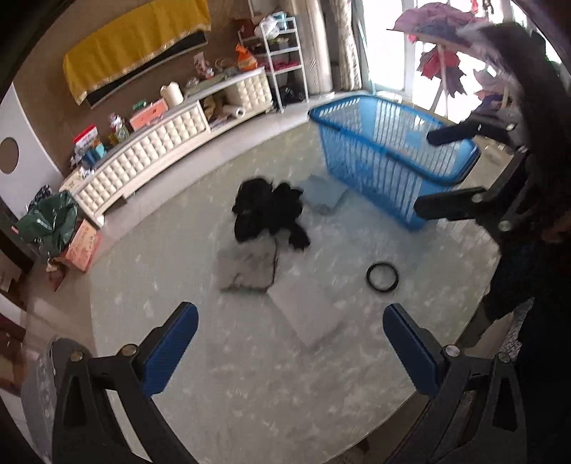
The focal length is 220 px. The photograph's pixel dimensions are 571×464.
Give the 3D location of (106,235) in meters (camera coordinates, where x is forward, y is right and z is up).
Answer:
(1.142, -1.277, 0.033)

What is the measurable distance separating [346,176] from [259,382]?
345mm

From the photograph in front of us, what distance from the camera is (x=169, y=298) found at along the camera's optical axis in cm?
31.6

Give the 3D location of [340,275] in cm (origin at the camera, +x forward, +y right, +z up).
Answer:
(29.4, 7.2, -4.9)

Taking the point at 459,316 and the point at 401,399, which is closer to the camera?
the point at 401,399

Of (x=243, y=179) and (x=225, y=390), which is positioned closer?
(x=225, y=390)

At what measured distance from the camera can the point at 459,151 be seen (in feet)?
0.849

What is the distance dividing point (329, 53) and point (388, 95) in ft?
4.924

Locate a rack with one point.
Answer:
(446,43)

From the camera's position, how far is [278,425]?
0.191 meters

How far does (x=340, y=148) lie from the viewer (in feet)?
1.033

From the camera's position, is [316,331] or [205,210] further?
[205,210]

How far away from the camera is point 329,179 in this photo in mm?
404

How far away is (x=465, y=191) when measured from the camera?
94 millimetres

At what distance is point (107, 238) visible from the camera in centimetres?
112.3

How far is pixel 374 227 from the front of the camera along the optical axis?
0.326m

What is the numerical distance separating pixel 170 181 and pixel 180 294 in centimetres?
127.4

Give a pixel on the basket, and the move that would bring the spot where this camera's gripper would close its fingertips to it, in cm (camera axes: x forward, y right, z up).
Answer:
(385, 157), offset (10.9, 12.1, 13.7)

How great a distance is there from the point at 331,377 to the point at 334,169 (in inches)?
13.19
